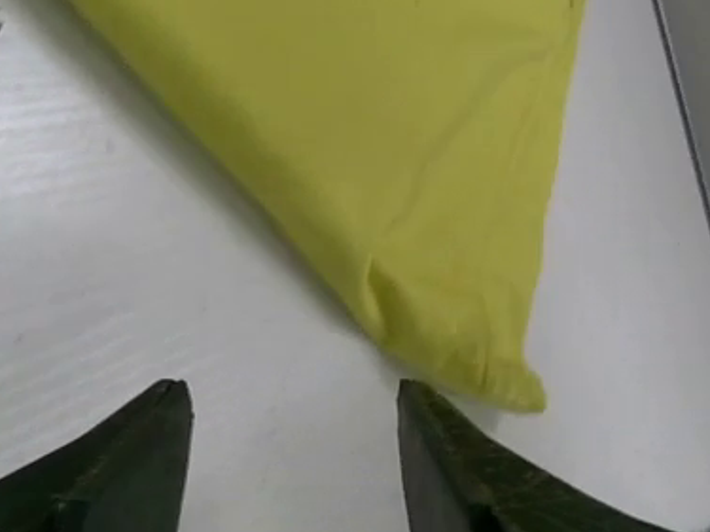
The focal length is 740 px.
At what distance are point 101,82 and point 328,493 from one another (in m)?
0.146

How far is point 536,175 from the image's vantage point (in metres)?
0.331

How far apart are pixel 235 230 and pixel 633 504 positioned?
25.6cm

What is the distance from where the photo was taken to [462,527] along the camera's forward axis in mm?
76

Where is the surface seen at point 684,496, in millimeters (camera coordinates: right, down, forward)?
(179, 126, 403)

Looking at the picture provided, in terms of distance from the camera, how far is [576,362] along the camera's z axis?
0.350 meters

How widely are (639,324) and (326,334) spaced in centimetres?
21.5

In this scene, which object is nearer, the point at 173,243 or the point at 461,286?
the point at 173,243

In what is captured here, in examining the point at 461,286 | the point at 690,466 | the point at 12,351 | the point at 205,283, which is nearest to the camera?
the point at 12,351

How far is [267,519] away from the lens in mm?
224

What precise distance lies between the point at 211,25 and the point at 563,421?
230mm

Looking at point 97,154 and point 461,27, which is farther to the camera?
point 461,27

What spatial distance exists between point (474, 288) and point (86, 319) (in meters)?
0.145

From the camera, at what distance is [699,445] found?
423 millimetres

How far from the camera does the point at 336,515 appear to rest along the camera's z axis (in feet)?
0.793

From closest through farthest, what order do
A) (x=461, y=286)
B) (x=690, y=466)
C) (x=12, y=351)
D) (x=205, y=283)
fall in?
1. (x=12, y=351)
2. (x=205, y=283)
3. (x=461, y=286)
4. (x=690, y=466)

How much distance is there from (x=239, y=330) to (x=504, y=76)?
6.17 inches

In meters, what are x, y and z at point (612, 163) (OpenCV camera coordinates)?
(0.136, -0.054, 0.401)

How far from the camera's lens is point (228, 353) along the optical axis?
224mm

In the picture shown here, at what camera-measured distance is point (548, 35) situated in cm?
32.7

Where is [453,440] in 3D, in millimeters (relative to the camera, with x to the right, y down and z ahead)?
(14, 25, 106)

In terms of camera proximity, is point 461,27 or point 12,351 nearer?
point 12,351

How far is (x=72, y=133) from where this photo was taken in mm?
202
